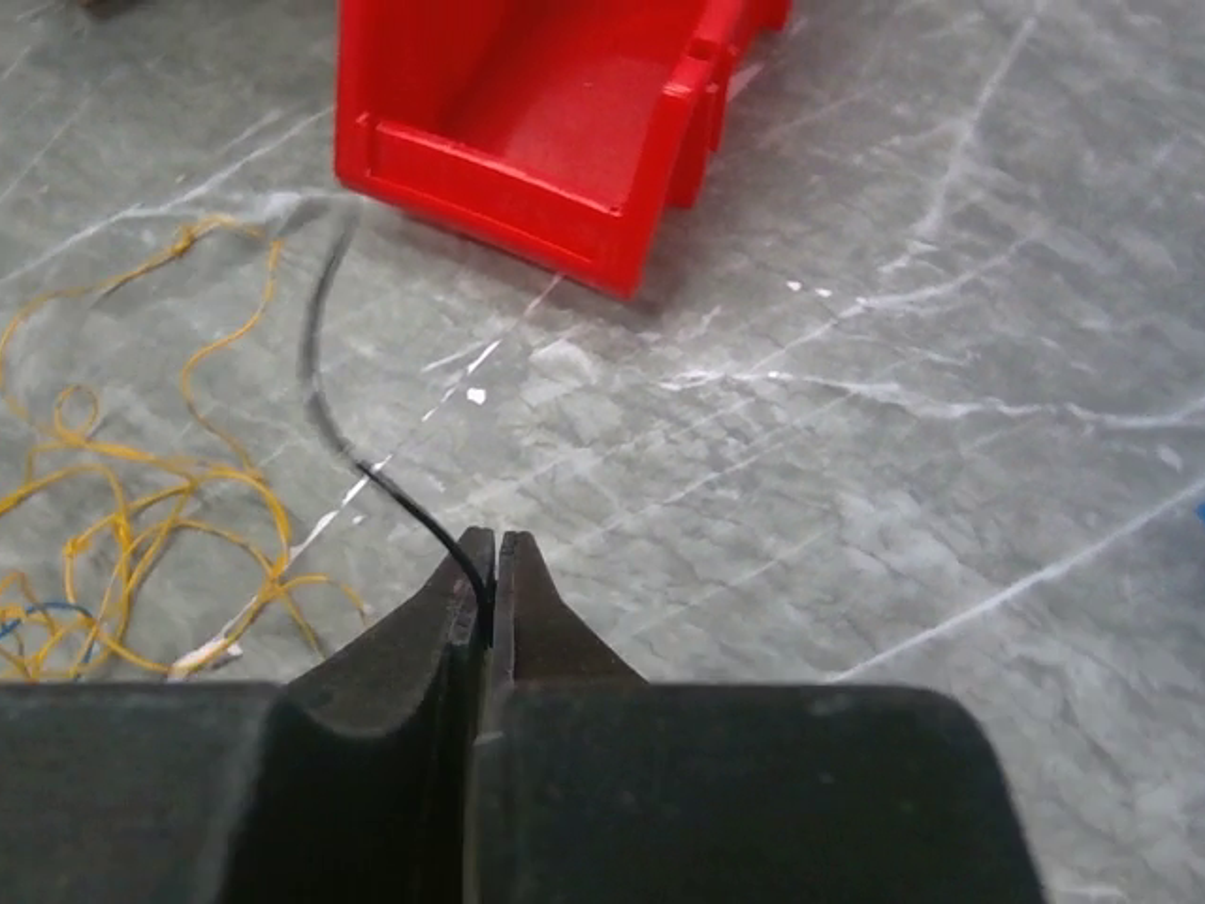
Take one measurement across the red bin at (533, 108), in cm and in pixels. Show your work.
Real size ≈ 13.1 cm
Opposite edges: (336, 147), (716, 147)
Size in the image = 716 - 336 = 380 px
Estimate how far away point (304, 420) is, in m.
0.303
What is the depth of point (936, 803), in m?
0.030
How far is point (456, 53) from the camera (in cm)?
31.9
